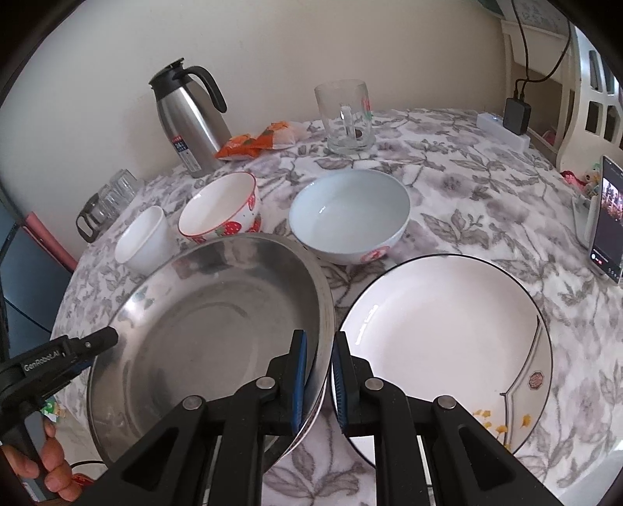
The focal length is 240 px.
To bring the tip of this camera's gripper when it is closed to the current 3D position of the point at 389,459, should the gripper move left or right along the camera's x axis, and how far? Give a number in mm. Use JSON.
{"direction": "right", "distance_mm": 17}

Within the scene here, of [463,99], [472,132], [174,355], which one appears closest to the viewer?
[174,355]

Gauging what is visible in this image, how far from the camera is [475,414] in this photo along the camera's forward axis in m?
0.130

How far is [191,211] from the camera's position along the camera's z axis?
11.27 inches

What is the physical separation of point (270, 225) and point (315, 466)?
0.270m

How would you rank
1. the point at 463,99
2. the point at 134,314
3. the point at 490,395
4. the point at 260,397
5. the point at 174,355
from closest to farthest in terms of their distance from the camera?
the point at 260,397 < the point at 490,395 < the point at 174,355 < the point at 134,314 < the point at 463,99

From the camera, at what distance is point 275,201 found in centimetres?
32.4

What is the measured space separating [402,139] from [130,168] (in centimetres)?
81.4

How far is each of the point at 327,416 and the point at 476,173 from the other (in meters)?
0.352

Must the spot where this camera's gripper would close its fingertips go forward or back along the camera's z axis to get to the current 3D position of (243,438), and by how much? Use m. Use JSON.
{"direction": "back", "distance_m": 0.078}

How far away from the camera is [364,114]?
0.298 m

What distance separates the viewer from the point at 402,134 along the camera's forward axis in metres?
0.354

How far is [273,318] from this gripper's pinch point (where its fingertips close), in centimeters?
4.7

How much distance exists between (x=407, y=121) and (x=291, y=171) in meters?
0.263

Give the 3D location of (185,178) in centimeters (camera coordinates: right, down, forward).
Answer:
(-31.7, -23.2, 48.7)

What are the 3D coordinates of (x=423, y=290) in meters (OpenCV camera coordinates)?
(0.091, 0.013, 0.189)

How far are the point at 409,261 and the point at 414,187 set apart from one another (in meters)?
0.140

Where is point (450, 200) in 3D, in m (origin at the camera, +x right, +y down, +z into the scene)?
(0.163, -0.090, 0.248)

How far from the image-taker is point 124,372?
0.533 feet

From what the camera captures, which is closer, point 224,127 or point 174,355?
point 174,355

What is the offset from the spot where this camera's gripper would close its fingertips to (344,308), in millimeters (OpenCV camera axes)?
(24, -6, 84)

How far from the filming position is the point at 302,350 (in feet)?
0.328

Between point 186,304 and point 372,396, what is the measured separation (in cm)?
19.1

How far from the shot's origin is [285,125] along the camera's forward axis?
1.292 feet

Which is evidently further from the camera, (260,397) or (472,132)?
(472,132)

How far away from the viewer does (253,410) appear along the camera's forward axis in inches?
2.50

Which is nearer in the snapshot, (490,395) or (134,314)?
(490,395)
